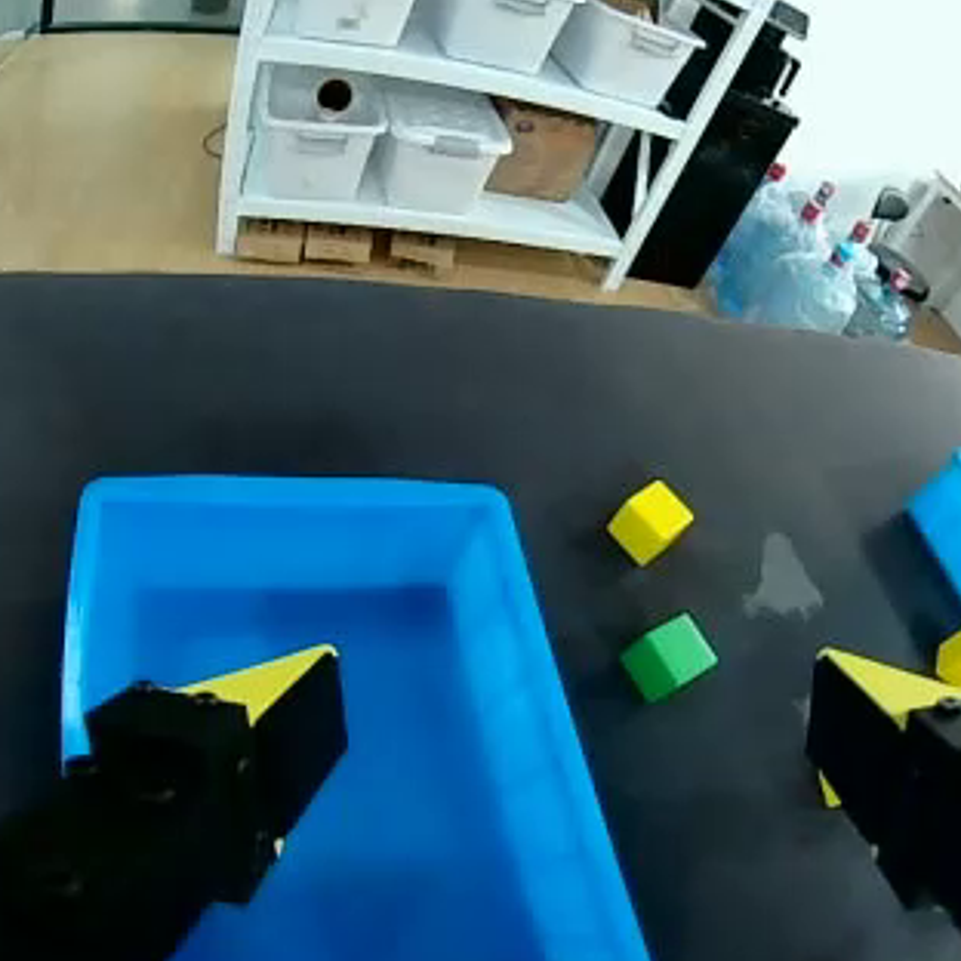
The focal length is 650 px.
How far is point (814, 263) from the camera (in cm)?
174.8
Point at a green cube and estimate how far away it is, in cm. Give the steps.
Pixel: (673, 654)
Edges: (632, 680), (700, 637)
Size in pixels = √((700 − 632)² + (680 − 637)²) = 80 px
Physical size ≈ 3.9 cm
Depth = focal length × physical size / size in pixels = 650 × 3.9 / 80 = 31.7 cm
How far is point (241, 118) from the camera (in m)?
1.162
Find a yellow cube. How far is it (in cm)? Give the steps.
Pixel: (651, 519)
Edges: (622, 549), (675, 496)
Size in pixels = √((675 − 622)² + (549 − 496)²) = 75 px
Physical size ≈ 4.1 cm
Depth = focal length × physical size / size in pixels = 650 × 4.1 / 75 = 35.5 cm
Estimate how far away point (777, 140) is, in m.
1.687
